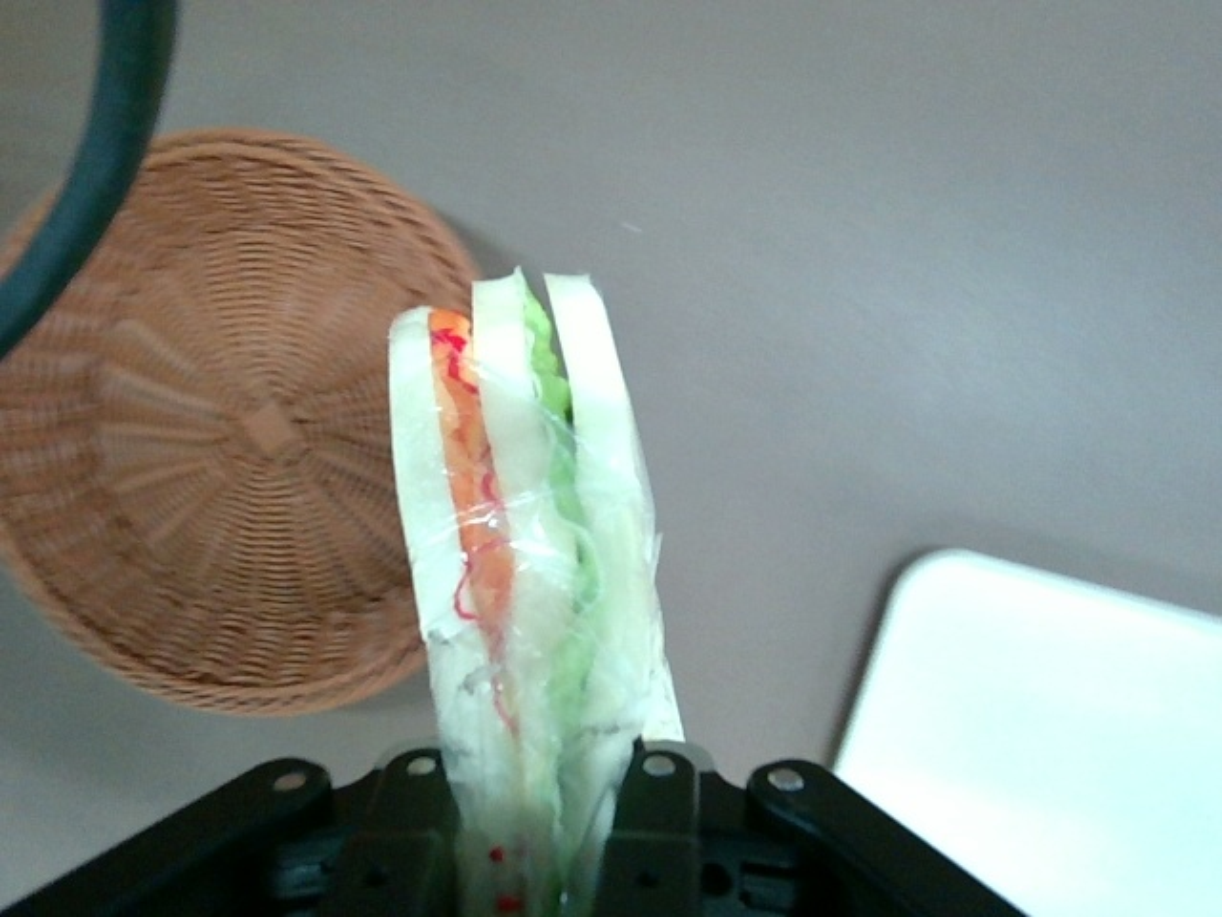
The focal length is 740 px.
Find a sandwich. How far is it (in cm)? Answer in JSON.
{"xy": [526, 574], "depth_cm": 12.8}
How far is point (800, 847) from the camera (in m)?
0.101
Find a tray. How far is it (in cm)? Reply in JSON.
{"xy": [1049, 744], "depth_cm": 40.9}
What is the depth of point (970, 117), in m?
0.373
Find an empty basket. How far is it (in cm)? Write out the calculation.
Pixel: (210, 440)
Edge pixels: (184, 703), (266, 134)
Size in the image = sqrt((266 - 184)**2 + (703 - 134)**2) = 575 px
True size ~ 28.9 cm
Distance from the camera = focal length * true size / size in the image = 740 * 28.9 / 575 = 37.2 cm
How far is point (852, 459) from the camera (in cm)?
39.9
